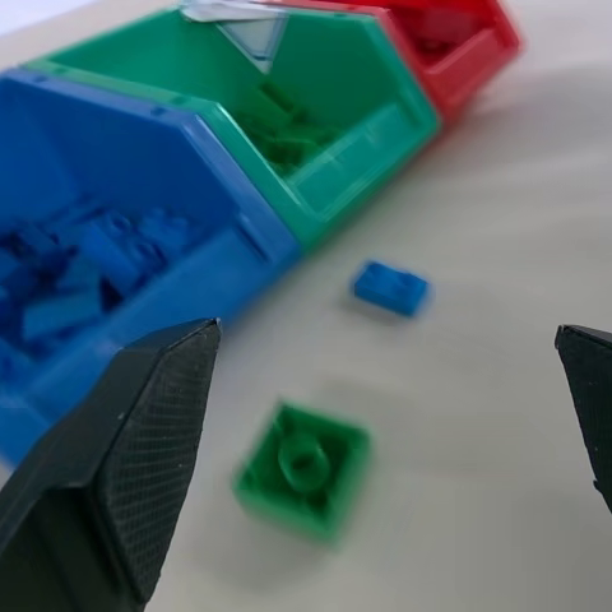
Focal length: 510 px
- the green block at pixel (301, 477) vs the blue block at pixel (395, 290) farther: the blue block
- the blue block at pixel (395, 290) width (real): 0.017 meters
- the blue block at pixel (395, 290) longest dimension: 0.030 meters
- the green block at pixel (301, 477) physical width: 0.034 meters
